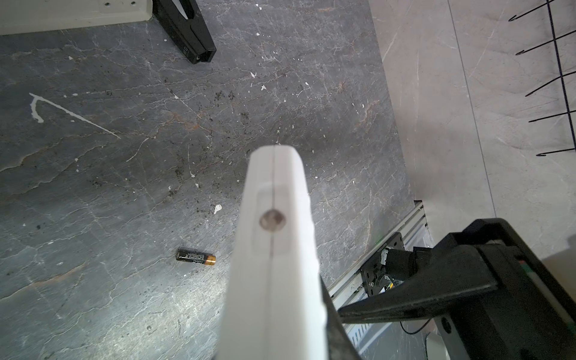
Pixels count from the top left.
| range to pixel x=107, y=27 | 0.220 meters |
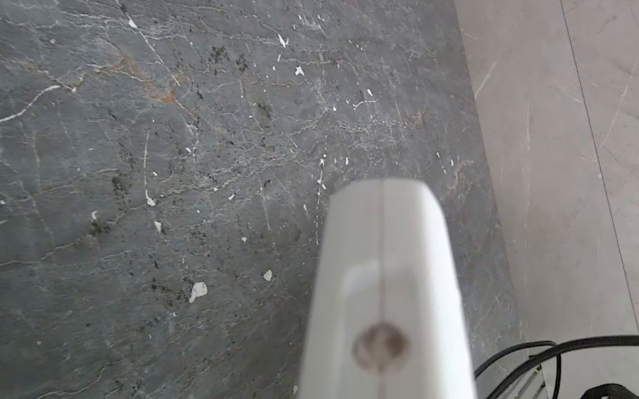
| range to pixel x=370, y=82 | 0.481 meters |
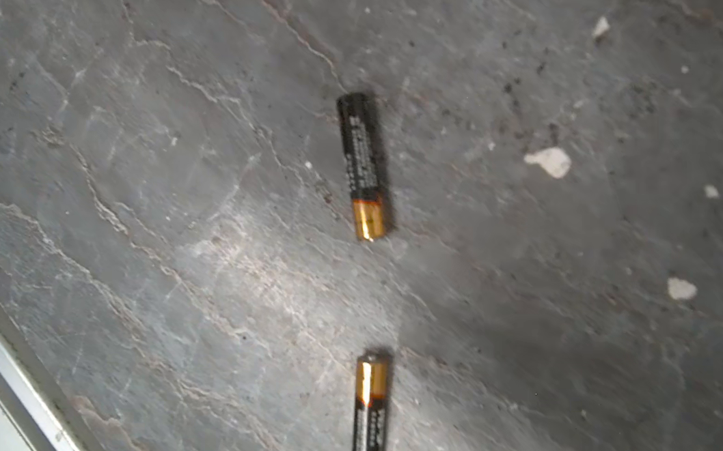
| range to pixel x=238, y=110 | 0.168 meters |
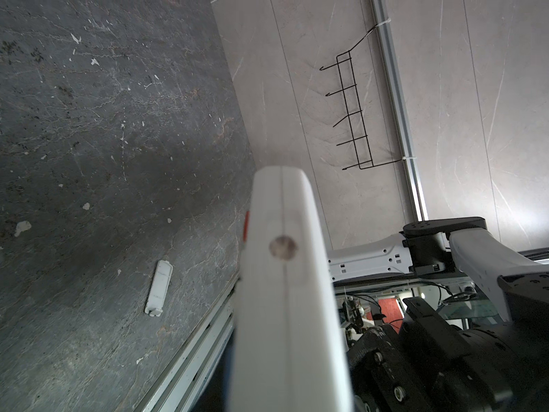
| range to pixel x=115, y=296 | 0.247 meters |
